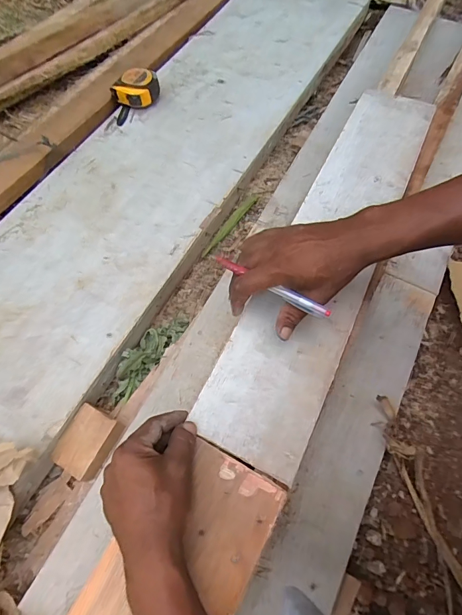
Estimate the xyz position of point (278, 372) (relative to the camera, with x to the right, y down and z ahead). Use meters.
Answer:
(0.051, 0.070, 0.413)

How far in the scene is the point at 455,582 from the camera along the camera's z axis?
0.46 m

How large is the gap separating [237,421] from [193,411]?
0.153 feet

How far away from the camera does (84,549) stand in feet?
1.41

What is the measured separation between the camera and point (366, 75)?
0.78 meters

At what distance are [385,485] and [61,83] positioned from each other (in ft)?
3.28

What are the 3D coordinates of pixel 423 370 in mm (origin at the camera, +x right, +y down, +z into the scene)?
(283, 93, 565)

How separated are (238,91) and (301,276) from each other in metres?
0.58

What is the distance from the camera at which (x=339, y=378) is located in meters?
0.52

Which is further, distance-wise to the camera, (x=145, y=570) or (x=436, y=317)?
(x=436, y=317)

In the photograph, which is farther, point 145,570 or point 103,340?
point 103,340

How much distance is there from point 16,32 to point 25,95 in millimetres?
292

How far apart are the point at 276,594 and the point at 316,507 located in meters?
0.10

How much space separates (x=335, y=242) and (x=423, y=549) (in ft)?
1.31

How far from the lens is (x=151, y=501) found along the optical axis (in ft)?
0.98

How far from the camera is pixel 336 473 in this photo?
470mm

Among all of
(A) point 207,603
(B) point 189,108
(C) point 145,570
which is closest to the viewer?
(C) point 145,570

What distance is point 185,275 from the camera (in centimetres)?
62.7

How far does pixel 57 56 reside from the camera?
807 millimetres

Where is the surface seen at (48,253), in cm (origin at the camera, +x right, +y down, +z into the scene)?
(-28.7, -8.5, 58.9)

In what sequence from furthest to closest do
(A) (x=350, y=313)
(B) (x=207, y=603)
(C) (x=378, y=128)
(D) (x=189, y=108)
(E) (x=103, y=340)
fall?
(D) (x=189, y=108)
(C) (x=378, y=128)
(E) (x=103, y=340)
(A) (x=350, y=313)
(B) (x=207, y=603)

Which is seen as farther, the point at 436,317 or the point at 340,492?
the point at 436,317

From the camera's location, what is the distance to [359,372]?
524 millimetres
